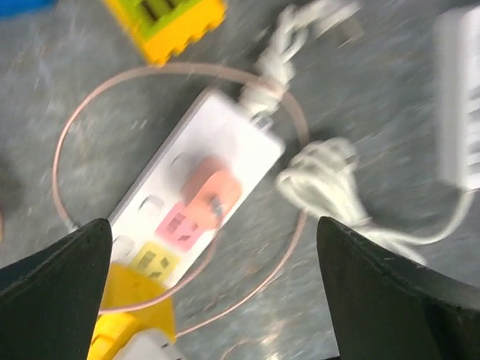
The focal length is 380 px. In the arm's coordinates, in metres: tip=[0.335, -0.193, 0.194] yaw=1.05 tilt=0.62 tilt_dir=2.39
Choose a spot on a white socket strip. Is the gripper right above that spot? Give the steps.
White socket strip: pixel (479, 29)
Spot straight below the gripper: (182, 150)
Gap right in the image ≈ 0.239 m
Gap up in the image ≈ 0.090 m
Image right, in the arm's axes = (cos(yaw), sin(yaw)) = (cos(1.05), sin(1.05)) = (0.498, 0.867)
Image up, in the arm's axes = (-sin(yaw), cos(yaw)) = (-0.867, 0.498)
Move = gap right × image right + gap up × image up = 0.239 × (0.498, 0.867) + 0.090 × (-0.867, 0.498) = (0.041, 0.252) m
Goal = tip + move = (0.335, -0.193) + (0.041, 0.252) = (0.376, 0.059) m
Distance to move = √(0.041² + 0.252²) = 0.255 m
Lined up (within 0.02 m)? 0.255 ≥ 0.02, so no
